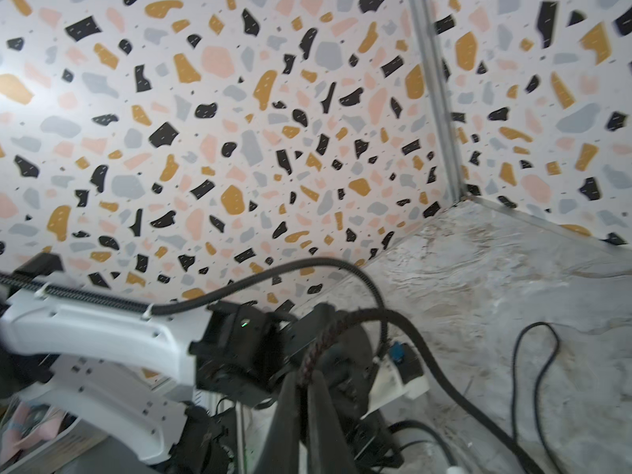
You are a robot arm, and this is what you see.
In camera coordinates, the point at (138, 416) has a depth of 0.331 m.
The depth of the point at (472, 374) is 0.419 m.
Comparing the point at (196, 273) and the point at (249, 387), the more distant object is the point at (196, 273).
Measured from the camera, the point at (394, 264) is 0.659 m away.
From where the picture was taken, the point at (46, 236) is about 0.531 m away.
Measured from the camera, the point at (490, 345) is 0.439 m away.
